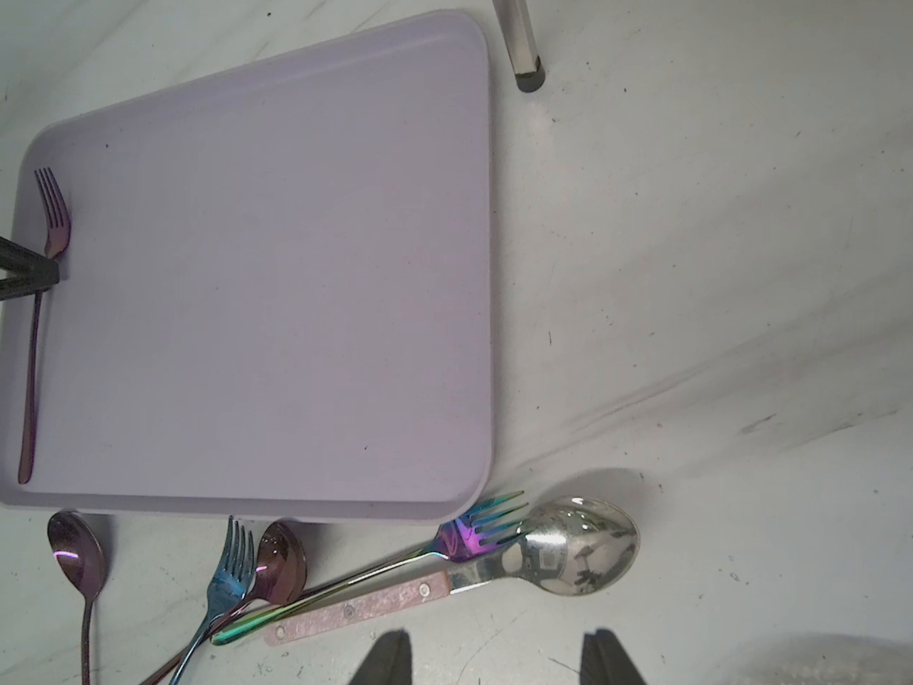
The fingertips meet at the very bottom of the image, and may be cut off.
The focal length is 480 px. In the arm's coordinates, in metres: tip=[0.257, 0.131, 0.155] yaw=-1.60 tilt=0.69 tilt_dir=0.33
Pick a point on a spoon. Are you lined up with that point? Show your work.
Spoon: at (578, 552)
Where the gripper would land if lowered vertically: (577, 561)
Offset right in the image ≈ 0.001 m
Offset up in the image ≈ 0.004 m
Image right, in the arm's axes = (cos(yaw), sin(yaw)) = (cos(-1.60), sin(-1.60)) = (-0.029, -1.000)
Image up, in the arm's axes = (-sin(yaw), cos(yaw)) = (1.000, -0.029)
Move = offset right * image right + offset up * image up = 0.001 * (-0.029, -1.000) + 0.004 * (1.000, -0.029) = (0.004, -0.001) m
Target = tip + move = (0.257, 0.131) + (0.004, -0.001) = (0.261, 0.130) m
Distance to move = sqrt(0.004^2 + (-0.001)^2) = 0.004 m
Lined up (within 0.02 m)? 0.004 < 0.02, so yes
